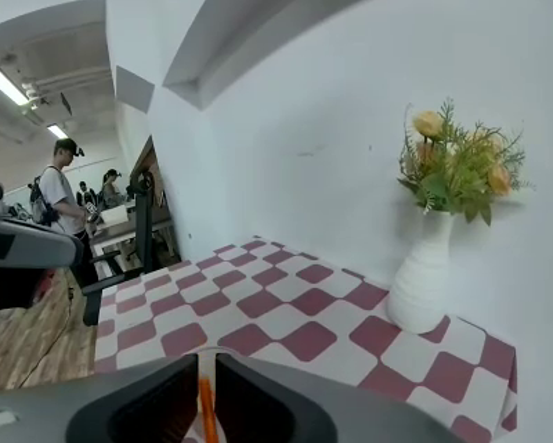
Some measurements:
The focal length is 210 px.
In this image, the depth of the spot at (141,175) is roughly 1025 mm.
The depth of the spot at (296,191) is 626 mm.
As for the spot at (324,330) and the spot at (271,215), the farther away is the spot at (271,215).
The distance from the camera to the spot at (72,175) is 3522 mm.
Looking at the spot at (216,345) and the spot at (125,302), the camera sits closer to the spot at (216,345).
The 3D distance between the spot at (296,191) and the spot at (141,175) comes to 921 mm.
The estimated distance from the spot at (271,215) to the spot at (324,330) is 458 mm.
